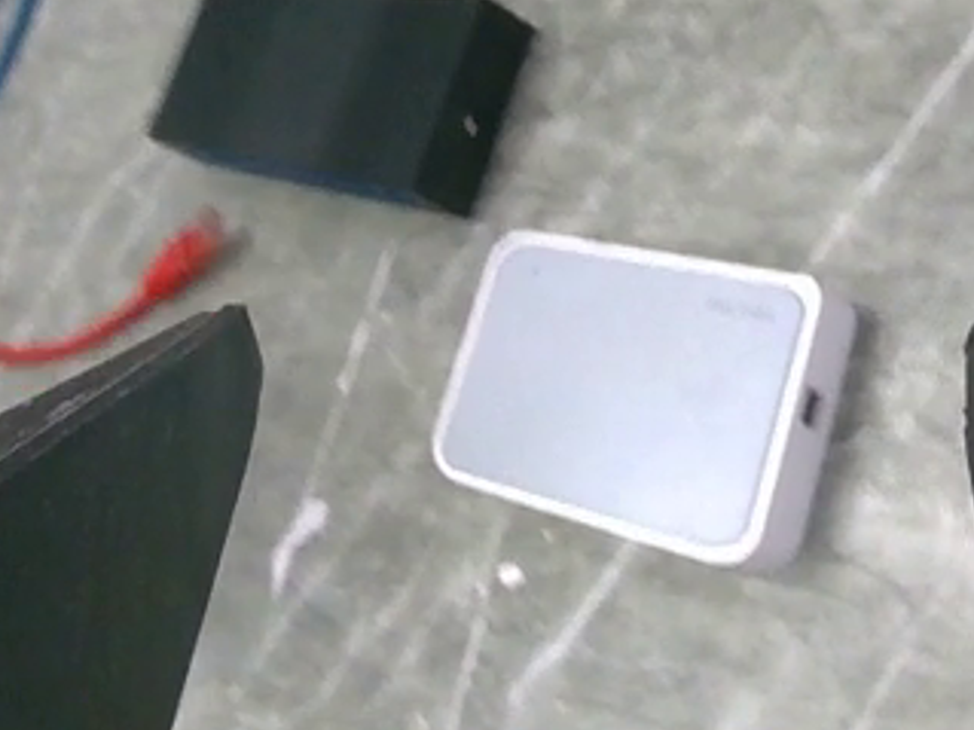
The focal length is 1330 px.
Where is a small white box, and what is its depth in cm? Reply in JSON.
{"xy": [639, 392], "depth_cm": 32.9}
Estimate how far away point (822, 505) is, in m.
0.318
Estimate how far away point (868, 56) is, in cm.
35.4
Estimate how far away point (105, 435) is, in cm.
10.9
